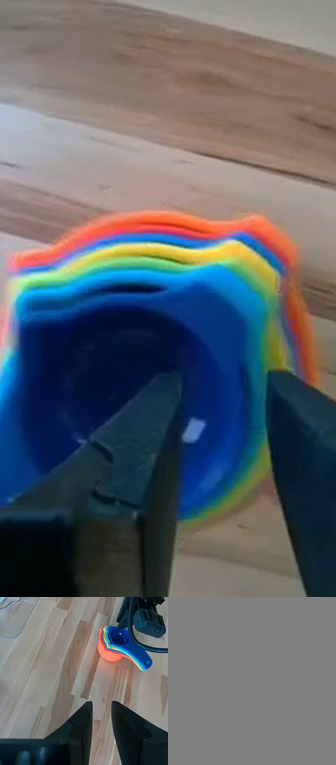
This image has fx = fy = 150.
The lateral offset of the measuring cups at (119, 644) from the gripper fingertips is 6 cm to the right.
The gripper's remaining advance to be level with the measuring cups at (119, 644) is 28 cm.
